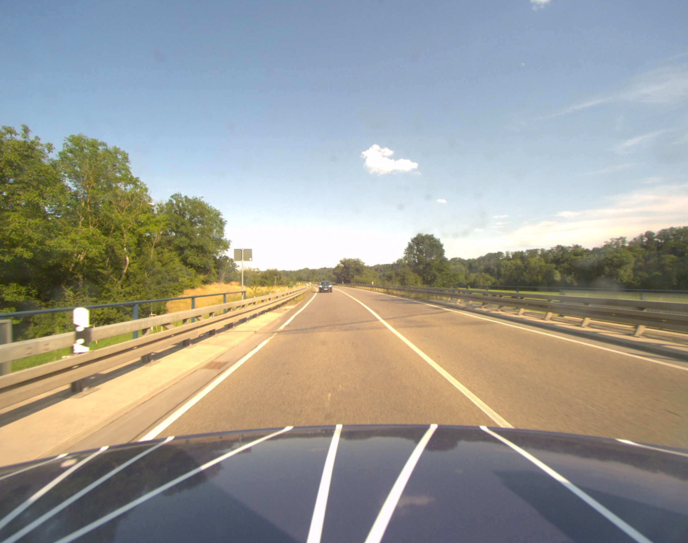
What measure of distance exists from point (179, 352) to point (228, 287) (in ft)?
227

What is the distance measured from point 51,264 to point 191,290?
35.3 m

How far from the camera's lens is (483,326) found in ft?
29.7

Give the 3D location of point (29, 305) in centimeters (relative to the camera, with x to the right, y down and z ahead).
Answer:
(-2934, 313, 2543)

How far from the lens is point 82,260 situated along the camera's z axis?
2599 centimetres

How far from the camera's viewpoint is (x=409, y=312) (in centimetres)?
1357

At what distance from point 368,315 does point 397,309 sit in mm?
2729

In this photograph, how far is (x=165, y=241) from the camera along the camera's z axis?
56.6m

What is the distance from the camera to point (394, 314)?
501 inches

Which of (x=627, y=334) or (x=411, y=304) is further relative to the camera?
(x=411, y=304)

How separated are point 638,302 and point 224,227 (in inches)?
3090

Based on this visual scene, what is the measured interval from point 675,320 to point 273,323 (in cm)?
1088

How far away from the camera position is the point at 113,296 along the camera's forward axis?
27809 millimetres

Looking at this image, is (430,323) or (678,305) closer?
(678,305)

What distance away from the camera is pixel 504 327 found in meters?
8.75

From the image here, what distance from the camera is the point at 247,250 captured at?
13.2 meters

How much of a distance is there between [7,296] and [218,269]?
52024 mm

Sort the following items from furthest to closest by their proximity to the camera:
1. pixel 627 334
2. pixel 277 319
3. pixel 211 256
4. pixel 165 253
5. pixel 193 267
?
pixel 211 256, pixel 193 267, pixel 165 253, pixel 277 319, pixel 627 334

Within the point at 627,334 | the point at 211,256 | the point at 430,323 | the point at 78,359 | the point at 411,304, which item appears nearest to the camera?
the point at 78,359

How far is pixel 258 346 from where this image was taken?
7.48 meters

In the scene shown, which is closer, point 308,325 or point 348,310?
point 308,325

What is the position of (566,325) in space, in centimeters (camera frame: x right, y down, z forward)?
(670, 163, 852)

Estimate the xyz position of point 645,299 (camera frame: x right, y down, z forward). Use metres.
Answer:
(7.54, 0.71, 7.15)
